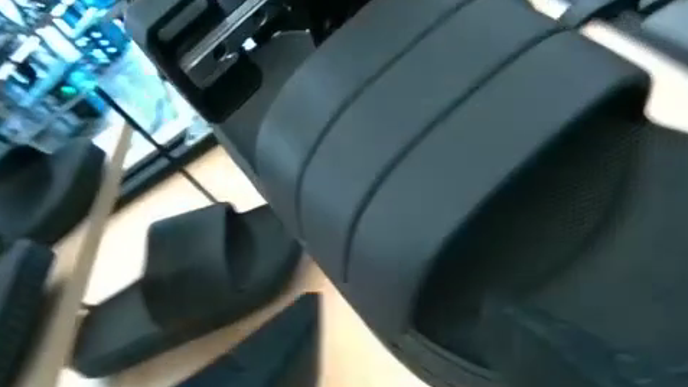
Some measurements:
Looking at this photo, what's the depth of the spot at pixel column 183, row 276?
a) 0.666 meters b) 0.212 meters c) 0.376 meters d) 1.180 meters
c

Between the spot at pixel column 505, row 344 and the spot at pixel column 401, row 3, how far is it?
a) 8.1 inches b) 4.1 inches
b

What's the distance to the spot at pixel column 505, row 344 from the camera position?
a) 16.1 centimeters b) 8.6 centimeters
b

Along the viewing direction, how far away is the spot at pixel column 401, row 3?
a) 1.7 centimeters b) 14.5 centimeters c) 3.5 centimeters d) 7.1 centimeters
b

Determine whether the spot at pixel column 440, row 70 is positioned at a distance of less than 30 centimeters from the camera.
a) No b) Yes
b

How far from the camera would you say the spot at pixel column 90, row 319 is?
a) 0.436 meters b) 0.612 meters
a

